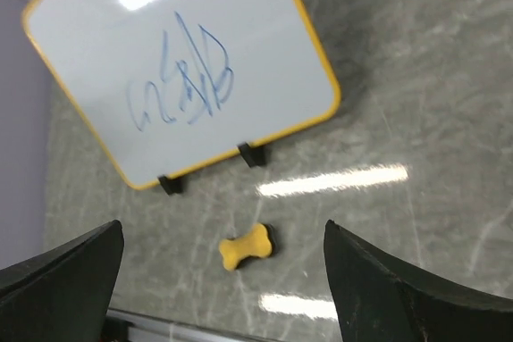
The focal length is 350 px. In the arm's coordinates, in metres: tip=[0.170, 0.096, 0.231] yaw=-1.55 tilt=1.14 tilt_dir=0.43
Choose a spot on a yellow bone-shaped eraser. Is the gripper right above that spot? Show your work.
Yellow bone-shaped eraser: pixel (256, 244)
Spot straight below the gripper: (396, 228)
Offset right in the picture ≈ -0.142 m
Offset up in the picture ≈ -0.019 m
Picture right, in the arm's axes = (cos(yaw), sin(yaw)) = (cos(-1.55), sin(-1.55)) = (0.021, -1.000)
Picture up, in the arm's axes = (-sin(yaw), cos(yaw)) = (1.000, 0.021)
Move = offset right × picture right + offset up × picture up = -0.142 × (0.021, -1.000) + (-0.019) × (1.000, 0.021) = (-0.022, 0.142) m
New position = tip + move = (0.170, 0.096) + (-0.022, 0.142) = (0.148, 0.238) m
Distance to move = √((-0.022)² + 0.142²) = 0.144 m
Lined up (within 0.02 m)? 0.144 ≥ 0.02, so no
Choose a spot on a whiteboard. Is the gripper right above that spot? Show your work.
Whiteboard: pixel (182, 68)
Spot straight below the gripper: (396, 228)
Offset right in the picture ≈ -0.185 m
Offset up in the picture ≈ 0.174 m
Picture right, in the arm's axes = (cos(yaw), sin(yaw)) = (cos(-1.55), sin(-1.55)) = (0.021, -1.000)
Picture up, in the arm's axes = (-sin(yaw), cos(yaw)) = (1.000, 0.021)
Move = offset right × picture right + offset up × picture up = -0.185 × (0.021, -1.000) + 0.174 × (1.000, 0.021) = (0.170, 0.189) m
New position = tip + move = (0.170, 0.096) + (0.170, 0.189) = (0.340, 0.285) m
Distance to move = √(0.170² + 0.189²) = 0.254 m
Lined up (within 0.02 m)? 0.254 ≥ 0.02, so no
